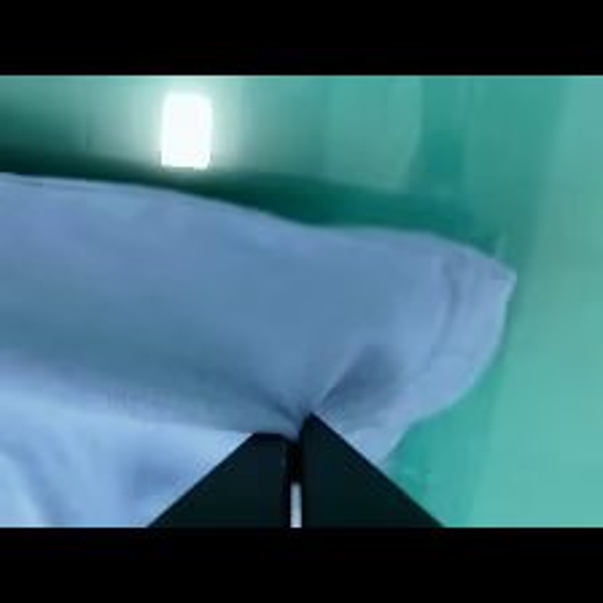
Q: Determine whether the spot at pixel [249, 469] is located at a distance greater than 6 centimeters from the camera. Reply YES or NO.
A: YES.
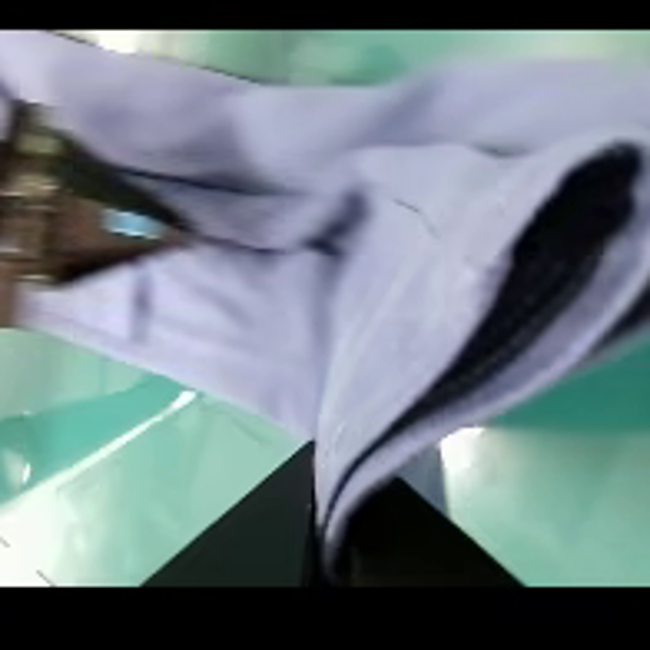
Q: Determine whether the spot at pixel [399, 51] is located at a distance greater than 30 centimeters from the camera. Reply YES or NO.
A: YES.
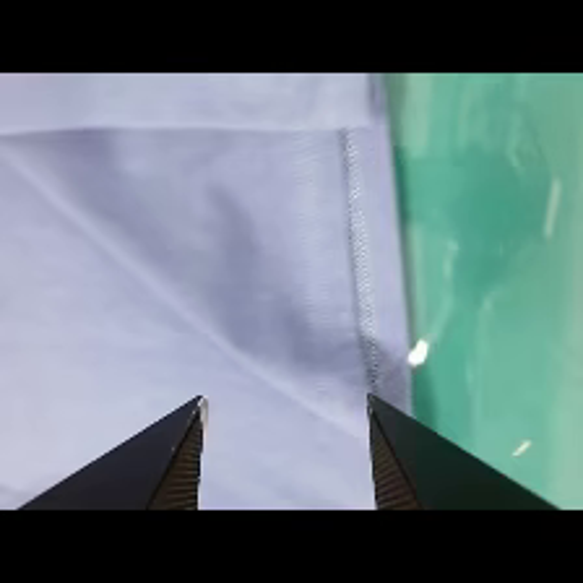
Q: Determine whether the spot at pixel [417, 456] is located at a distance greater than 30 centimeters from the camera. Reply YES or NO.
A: NO.
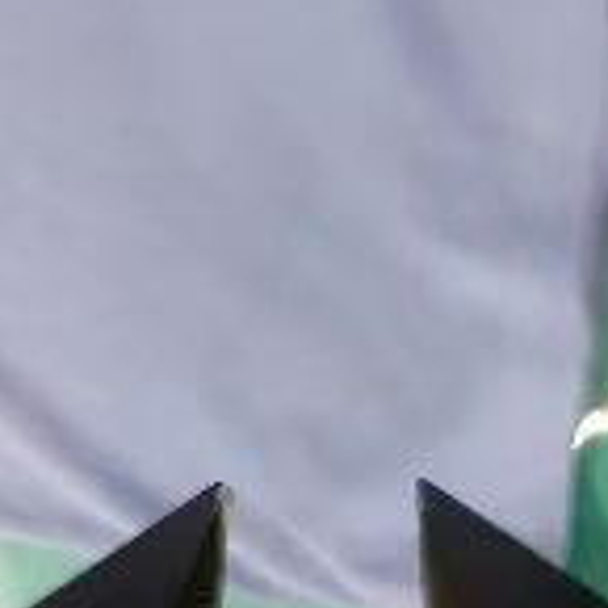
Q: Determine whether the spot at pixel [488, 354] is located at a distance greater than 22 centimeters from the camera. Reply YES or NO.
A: YES.
